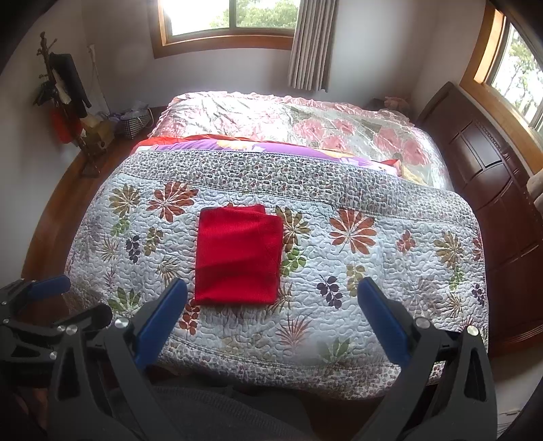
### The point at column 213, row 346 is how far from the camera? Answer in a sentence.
The point at column 213, row 346 lies at roughly 0.443 m from the camera.

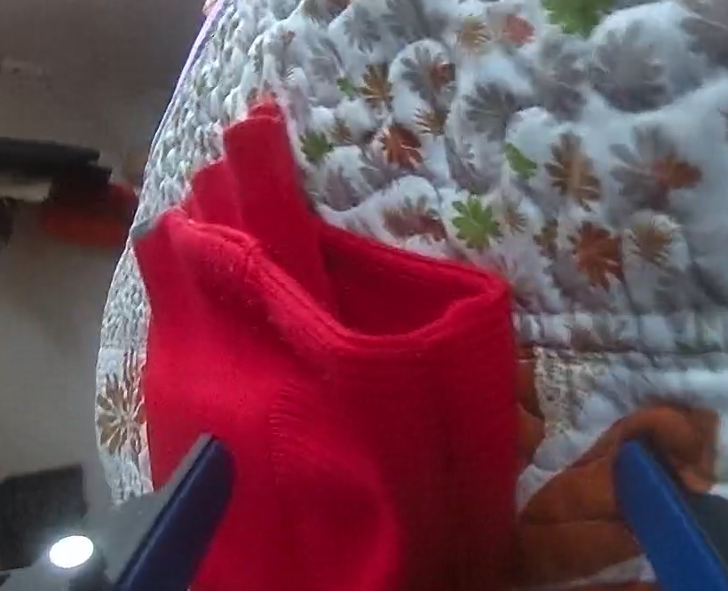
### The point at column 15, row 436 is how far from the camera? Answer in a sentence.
The point at column 15, row 436 lies at roughly 1.938 m from the camera.

